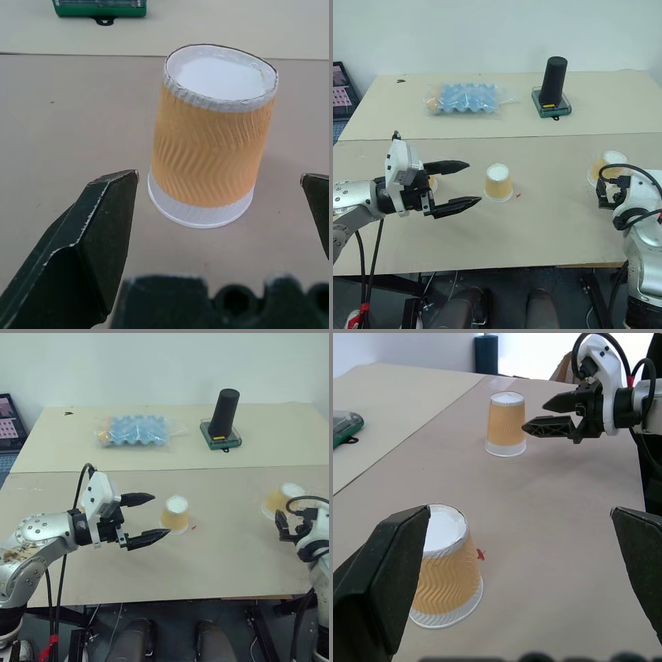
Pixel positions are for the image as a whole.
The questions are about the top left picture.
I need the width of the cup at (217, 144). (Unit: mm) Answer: About 67 millimetres
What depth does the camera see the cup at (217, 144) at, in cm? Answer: About 14.2 centimetres
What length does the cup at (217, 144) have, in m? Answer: About 0.114 metres
